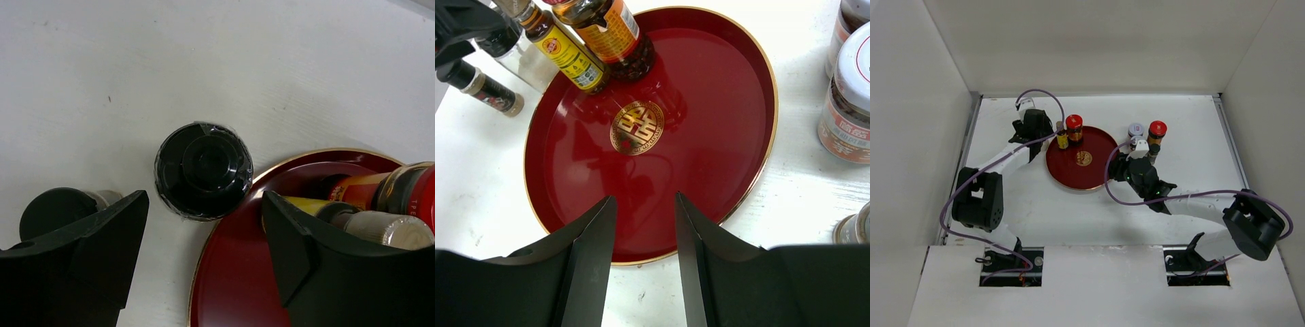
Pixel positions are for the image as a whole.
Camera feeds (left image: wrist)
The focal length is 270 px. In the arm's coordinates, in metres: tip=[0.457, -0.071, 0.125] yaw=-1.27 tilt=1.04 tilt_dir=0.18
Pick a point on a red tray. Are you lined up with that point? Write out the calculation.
Red tray: pixel (231, 286)
Spot straight below the gripper: (204, 197)
Error right in the image ≈ 0.041 m
Error up in the image ≈ -0.081 m
Image right, in the arm's axes = (cos(yaw), sin(yaw)) = (cos(-1.27), sin(-1.27)) = (0.296, -0.955)
Image up, in the arm's axes = (-sin(yaw), cos(yaw)) = (0.955, 0.296)
Move = error right × image right + error up × image up = 0.041 × (0.296, -0.955) + (-0.081) × (0.955, 0.296) = (-0.065, -0.063) m
Target = tip + move = (0.457, -0.071) + (-0.065, -0.063) = (0.392, -0.134) m
Length of the move = √((-0.065)² + (-0.063)²) = 0.091 m
Lined up (within 0.02 m)? 0.091 ≥ 0.02, so no
